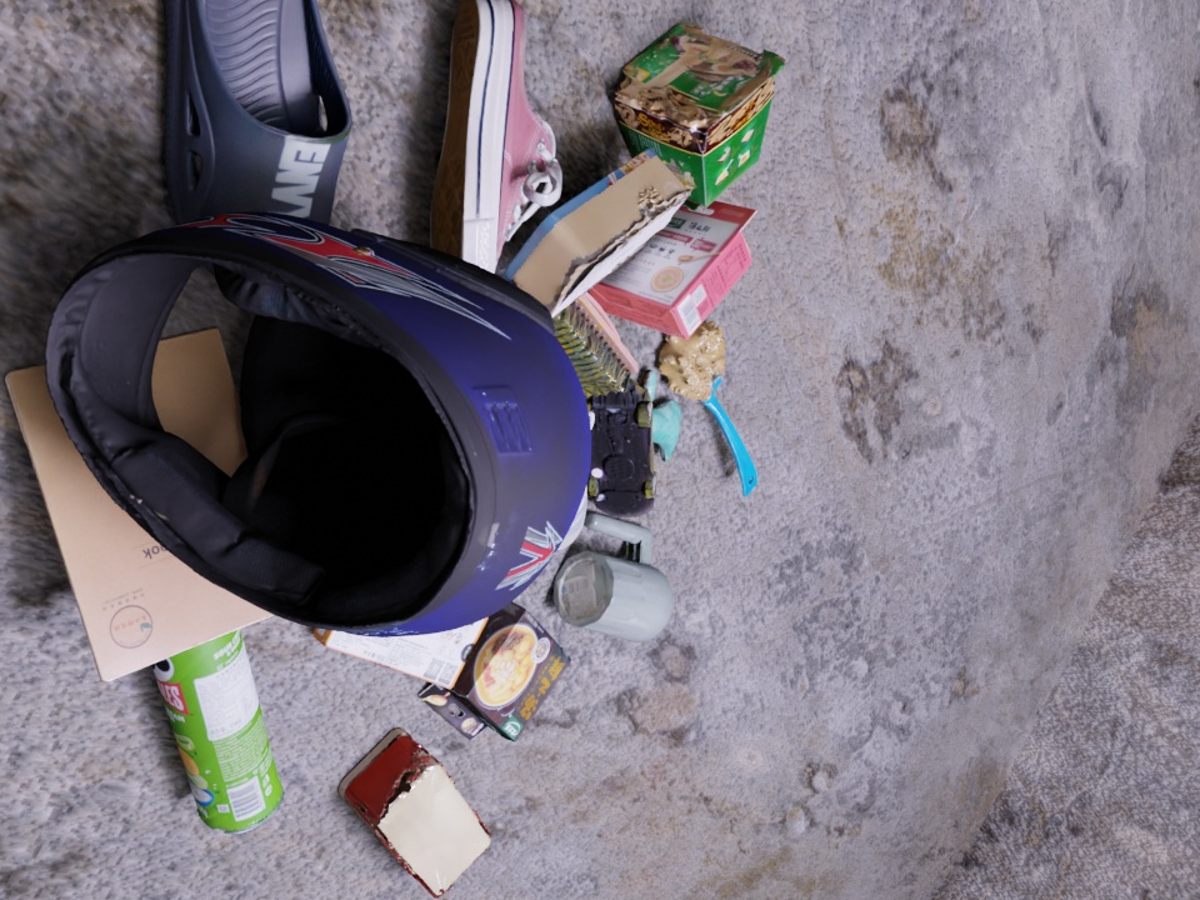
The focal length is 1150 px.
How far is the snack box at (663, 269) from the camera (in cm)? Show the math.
Edge pixels: (630, 321), (754, 210)
Physical size ≈ 15.1 cm
Apparent size = sqrt((754 - 630)^2 + (321 - 210)^2) = 166 px
Depth = focal length * physical size / apparent size = 1150 * 15.1 / 166 = 104.6 cm
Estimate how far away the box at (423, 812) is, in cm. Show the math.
Edge pixels: (368, 751), (467, 868)
Physical size ≈ 14.7 cm
Apparent size = sqrt((467 - 368)^2 + (868 - 751)^2) = 153 px
Depth = focal length * physical size / apparent size = 1150 * 14.7 / 153 = 110.5 cm
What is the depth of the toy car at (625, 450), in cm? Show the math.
Edge pixels: (632, 382), (634, 516)
Physical size ≈ 13.1 cm
Apparent size = sqrt((634 - 632)^2 + (516 - 382)^2) = 134 px
Depth = focal length * physical size / apparent size = 1150 * 13.1 / 134 = 112.4 cm
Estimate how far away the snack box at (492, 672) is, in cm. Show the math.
Edge pixels: (548, 632), (456, 729)
Physical size ≈ 13.2 cm
Apparent size = sqrt((548 - 456)^2 + (729 - 632)^2) = 134 px
Depth = focal length * physical size / apparent size = 1150 * 13.2 / 134 = 113.3 cm
